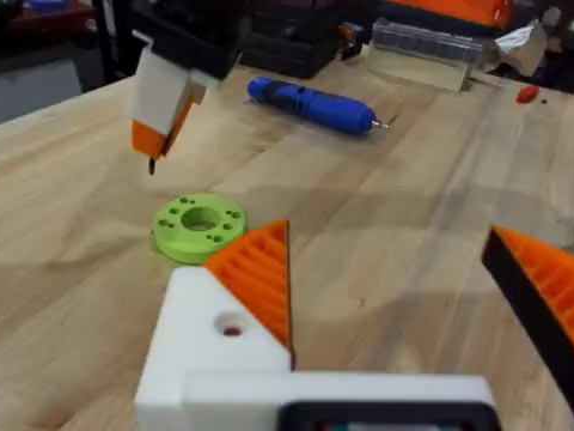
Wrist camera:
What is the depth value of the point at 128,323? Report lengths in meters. Around 0.343 m
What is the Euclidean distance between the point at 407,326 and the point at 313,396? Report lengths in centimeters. Around 26.8 cm
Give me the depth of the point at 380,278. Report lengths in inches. Around 15.9 in
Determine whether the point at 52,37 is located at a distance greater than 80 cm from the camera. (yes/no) Yes
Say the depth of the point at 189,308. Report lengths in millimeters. Around 151 mm
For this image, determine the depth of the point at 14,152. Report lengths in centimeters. Around 52.8 cm
